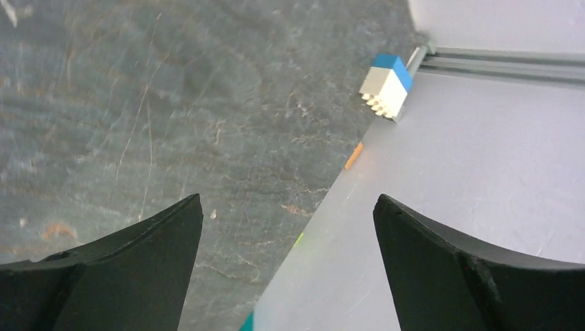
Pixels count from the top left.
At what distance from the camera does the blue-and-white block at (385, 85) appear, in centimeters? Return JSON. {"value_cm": 37.9}
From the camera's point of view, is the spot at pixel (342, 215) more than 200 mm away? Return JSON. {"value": true}
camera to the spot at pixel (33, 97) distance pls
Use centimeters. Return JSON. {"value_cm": 17.8}
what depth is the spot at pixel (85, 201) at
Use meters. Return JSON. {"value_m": 0.216}
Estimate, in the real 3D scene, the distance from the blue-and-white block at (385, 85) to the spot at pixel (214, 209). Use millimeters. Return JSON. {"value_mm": 258}
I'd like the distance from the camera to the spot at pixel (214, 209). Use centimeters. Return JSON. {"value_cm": 29.7}
